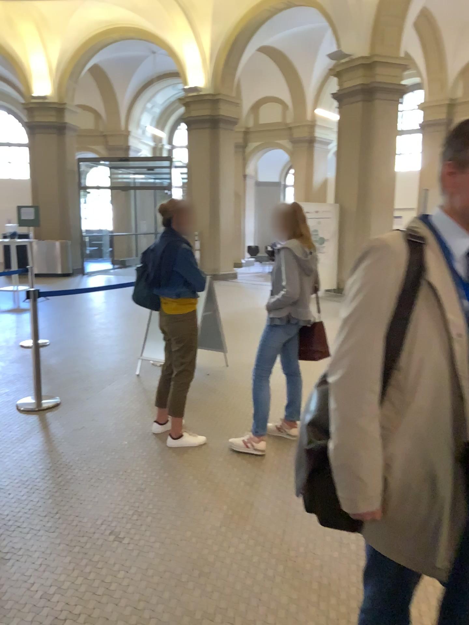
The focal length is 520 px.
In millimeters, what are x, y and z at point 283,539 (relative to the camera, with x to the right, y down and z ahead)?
(229, 1097, 2504)

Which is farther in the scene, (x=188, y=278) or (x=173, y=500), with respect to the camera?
(x=188, y=278)

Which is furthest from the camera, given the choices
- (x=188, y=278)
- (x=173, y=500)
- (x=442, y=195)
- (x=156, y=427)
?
(x=156, y=427)

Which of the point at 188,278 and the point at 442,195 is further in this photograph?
the point at 188,278

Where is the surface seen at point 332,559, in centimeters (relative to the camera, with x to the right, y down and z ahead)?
(44, 113, 238)

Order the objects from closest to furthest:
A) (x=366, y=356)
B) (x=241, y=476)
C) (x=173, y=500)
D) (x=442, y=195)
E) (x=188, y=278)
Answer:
(x=366, y=356)
(x=442, y=195)
(x=173, y=500)
(x=241, y=476)
(x=188, y=278)

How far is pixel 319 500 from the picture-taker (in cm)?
138

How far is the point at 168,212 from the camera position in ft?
11.1

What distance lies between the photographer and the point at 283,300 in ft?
11.0

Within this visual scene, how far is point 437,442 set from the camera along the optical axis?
118 centimetres

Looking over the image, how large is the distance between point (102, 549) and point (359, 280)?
1891 mm

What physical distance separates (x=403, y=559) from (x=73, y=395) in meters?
3.73

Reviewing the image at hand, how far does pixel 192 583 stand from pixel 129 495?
0.82 m

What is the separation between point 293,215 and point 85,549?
2.22 metres

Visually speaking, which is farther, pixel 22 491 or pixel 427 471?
pixel 22 491

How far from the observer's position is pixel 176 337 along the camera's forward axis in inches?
137

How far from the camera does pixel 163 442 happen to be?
11.7 ft

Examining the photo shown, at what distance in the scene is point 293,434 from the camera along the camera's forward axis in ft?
12.1

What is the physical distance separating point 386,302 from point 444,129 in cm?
45

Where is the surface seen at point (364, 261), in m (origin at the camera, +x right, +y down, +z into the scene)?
(0.31, -0.12, 1.27)

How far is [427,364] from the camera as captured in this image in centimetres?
118

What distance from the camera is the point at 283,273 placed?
130 inches

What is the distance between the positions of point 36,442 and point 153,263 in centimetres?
148
